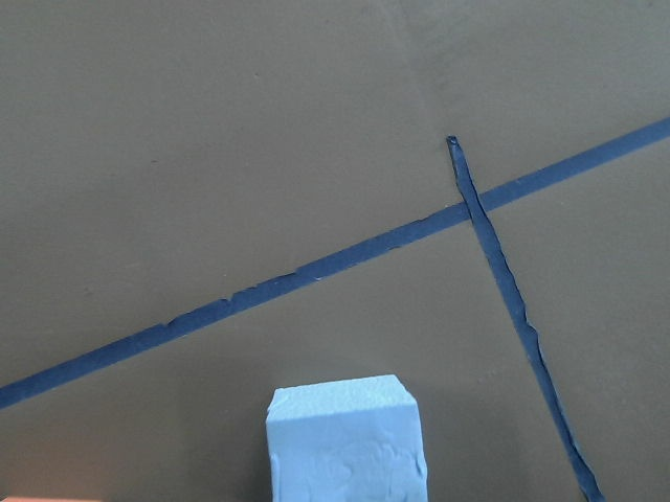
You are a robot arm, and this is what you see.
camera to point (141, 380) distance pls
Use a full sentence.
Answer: In camera coordinates, point (141, 380) has a depth of 23.5 centimetres.
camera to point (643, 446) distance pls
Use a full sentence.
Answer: In camera coordinates, point (643, 446) has a depth of 24.7 centimetres.
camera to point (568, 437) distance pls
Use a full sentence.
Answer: In camera coordinates, point (568, 437) has a depth of 24.5 centimetres.
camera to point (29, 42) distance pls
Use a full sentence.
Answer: In camera coordinates, point (29, 42) has a depth of 23.8 centimetres.
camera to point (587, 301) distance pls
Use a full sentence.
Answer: In camera coordinates, point (587, 301) has a depth of 24.8 centimetres.
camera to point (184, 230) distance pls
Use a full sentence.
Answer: In camera coordinates, point (184, 230) has a depth of 23.9 centimetres.
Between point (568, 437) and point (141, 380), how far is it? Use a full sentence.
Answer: The vector from point (141, 380) to point (568, 437) has a length of 21.3 centimetres.
